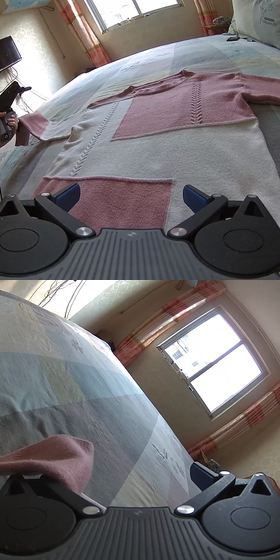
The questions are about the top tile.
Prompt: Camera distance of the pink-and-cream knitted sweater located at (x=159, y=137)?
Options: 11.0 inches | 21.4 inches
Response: 11.0 inches

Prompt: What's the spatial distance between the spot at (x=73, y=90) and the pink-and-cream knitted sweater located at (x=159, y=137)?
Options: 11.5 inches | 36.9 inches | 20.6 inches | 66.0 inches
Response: 36.9 inches

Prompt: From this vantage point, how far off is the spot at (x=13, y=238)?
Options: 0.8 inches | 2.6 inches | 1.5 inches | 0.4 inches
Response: 1.5 inches

